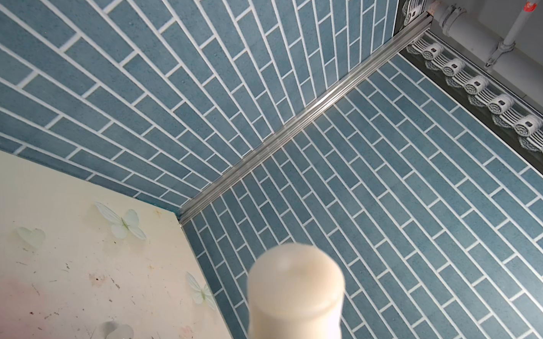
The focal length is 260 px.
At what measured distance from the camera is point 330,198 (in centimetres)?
71.7

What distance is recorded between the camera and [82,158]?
1.806 ft

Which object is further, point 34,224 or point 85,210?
point 85,210

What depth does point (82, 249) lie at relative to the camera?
1.430 feet

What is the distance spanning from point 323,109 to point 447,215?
0.445 m

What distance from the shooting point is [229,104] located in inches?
25.59

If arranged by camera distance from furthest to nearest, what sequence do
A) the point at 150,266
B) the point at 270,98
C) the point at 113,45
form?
the point at 270,98 > the point at 150,266 > the point at 113,45

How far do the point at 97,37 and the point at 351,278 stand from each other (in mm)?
670

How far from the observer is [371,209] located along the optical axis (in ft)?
2.194

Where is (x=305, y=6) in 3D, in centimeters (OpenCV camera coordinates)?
(7.3, -31.2, 57.7)

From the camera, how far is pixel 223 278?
739 mm

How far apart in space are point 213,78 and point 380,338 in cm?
66.8

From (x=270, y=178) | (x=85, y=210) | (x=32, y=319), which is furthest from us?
(x=270, y=178)

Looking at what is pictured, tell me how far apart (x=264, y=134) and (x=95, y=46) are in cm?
44.2

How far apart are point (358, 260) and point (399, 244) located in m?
0.109

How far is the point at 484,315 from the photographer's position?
50.6cm

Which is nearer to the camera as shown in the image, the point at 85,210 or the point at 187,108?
the point at 85,210

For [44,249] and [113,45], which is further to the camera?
[113,45]

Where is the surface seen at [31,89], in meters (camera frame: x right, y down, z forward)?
(-0.357, -0.109, 0.433)

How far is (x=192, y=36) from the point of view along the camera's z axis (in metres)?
0.501

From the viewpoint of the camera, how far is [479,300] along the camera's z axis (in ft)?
1.703

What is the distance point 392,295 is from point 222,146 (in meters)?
0.572

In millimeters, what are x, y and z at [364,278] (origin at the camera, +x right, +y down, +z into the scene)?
(236, 261, 613)
